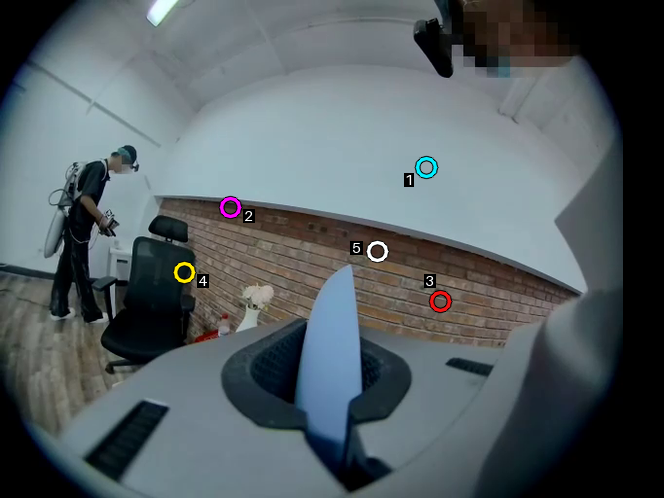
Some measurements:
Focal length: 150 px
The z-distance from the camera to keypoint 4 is 100.9 cm.
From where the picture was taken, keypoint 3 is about 59.2 cm away.
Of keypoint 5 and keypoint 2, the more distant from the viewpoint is keypoint 2.
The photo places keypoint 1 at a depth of 57.9 cm.
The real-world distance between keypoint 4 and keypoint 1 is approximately 181.7 cm.
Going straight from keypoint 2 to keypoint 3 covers 152.8 cm.
